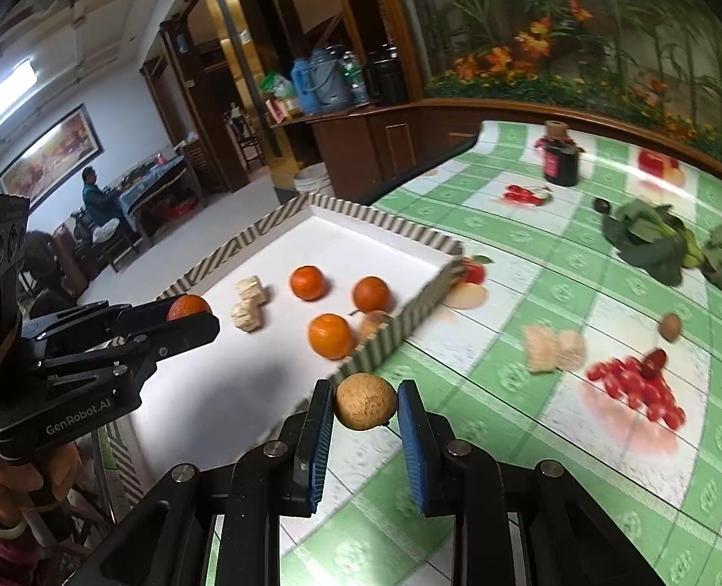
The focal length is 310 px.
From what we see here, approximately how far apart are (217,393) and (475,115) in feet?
4.282

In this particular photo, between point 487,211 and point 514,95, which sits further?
point 514,95

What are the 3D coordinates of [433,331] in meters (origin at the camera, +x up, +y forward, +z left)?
(-0.030, 0.230, -0.056)

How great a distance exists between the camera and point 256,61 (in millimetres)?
1467

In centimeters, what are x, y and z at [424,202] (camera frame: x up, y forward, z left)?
(12.0, 38.8, -8.3)

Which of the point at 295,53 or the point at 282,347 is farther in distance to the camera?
the point at 295,53

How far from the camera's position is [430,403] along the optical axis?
0.187m

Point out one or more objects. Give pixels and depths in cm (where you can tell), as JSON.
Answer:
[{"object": "brown fruit", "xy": [670, 327]}, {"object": "dark jar", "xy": [561, 160], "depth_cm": 33.2}, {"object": "red date", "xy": [654, 362]}, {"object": "tan round fruit", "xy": [366, 402], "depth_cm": 10.7}]

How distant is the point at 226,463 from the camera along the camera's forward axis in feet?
0.587

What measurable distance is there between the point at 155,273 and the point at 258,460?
2951 mm

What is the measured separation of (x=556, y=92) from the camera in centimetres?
79.6

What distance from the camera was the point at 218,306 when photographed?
0.301m

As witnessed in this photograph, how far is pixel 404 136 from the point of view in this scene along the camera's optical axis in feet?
4.299

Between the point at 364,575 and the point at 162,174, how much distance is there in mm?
3976

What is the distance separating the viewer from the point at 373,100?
4.168 feet

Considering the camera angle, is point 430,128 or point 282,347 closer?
point 282,347

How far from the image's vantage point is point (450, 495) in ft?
0.200

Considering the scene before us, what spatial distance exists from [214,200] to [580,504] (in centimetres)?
400.0
